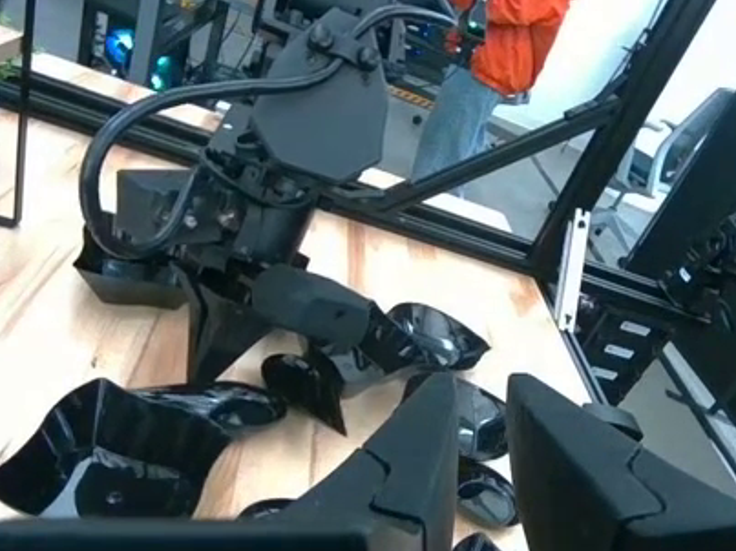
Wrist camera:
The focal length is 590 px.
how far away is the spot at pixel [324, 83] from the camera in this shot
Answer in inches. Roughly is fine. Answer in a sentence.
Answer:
The spot at pixel [324, 83] appears at a camera distance of 11 inches.
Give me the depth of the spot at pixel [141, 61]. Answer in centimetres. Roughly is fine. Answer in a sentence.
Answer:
Seen from the camera, the spot at pixel [141, 61] lies at a depth of 200 centimetres.
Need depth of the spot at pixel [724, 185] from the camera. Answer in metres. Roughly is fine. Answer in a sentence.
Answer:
The spot at pixel [724, 185] is at a depth of 2.46 metres.
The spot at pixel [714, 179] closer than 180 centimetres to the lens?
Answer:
No.
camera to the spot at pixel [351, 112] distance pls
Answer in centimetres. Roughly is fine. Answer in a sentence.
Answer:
The spot at pixel [351, 112] appears at a camera distance of 29 centimetres.
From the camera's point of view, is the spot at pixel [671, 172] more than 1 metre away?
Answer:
Yes.
